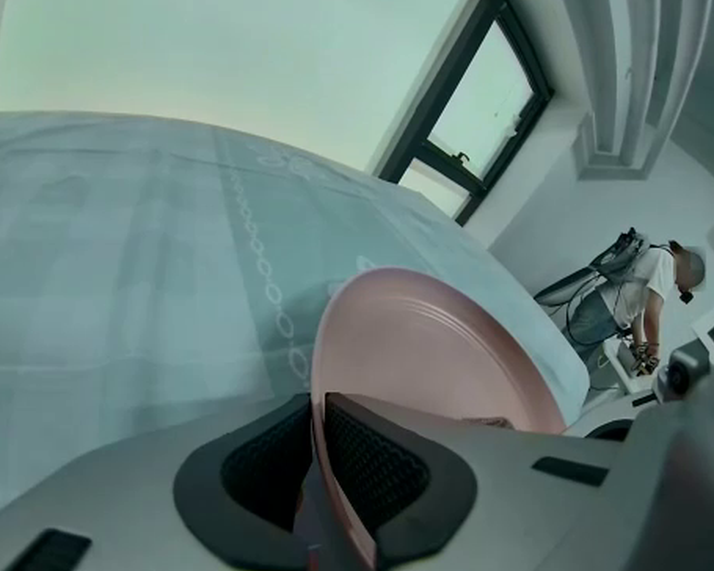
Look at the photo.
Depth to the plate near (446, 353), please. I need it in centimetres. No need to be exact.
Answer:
Approximately 21 cm
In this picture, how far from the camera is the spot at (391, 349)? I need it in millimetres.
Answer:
Approximately 176 mm
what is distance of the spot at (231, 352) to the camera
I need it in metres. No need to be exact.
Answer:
Approximately 0.12 m
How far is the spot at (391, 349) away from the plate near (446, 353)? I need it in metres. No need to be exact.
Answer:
Approximately 0.07 m
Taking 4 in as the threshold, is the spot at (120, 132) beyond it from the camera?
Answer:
Yes
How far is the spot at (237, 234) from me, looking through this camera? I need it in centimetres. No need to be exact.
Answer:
Approximately 19 cm
